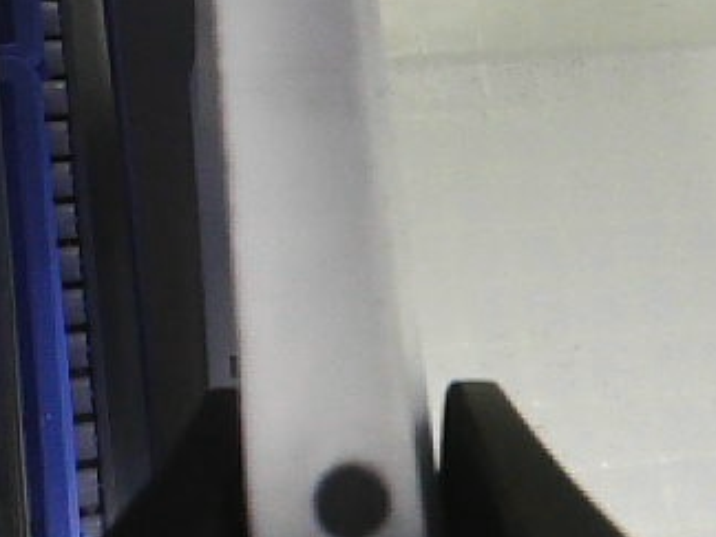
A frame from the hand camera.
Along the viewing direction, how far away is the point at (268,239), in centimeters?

Estimated at 9.6 cm.

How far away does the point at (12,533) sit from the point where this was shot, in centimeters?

It's about 33.2 cm away.

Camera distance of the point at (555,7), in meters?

0.290 m, roughly.

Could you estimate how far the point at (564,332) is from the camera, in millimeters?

That's 317 mm.

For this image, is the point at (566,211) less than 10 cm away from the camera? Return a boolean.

false

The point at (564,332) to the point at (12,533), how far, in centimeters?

I get 17.3 cm.

